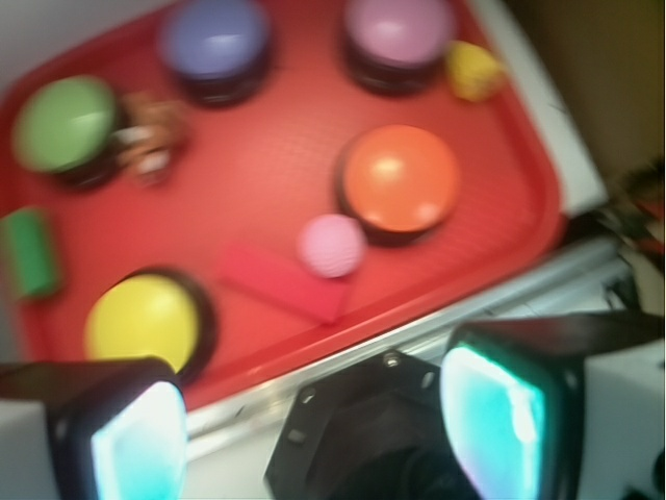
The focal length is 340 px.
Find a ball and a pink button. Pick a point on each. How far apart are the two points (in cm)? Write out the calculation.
Ball: pixel (331, 245), depth ≈ 22.6 cm
Pink button: pixel (399, 29), depth ≈ 23.6 cm
Difference in the image plane ≈ 16.2 cm
Depth difference = 23.6 - 22.6 = 1.0 cm
Total distance = √(difference in the image plane² + depth difference²) = √(16.2² + 1.0²) = 16.2 cm
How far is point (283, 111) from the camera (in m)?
0.270
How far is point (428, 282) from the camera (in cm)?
25.2
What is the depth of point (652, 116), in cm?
20.5
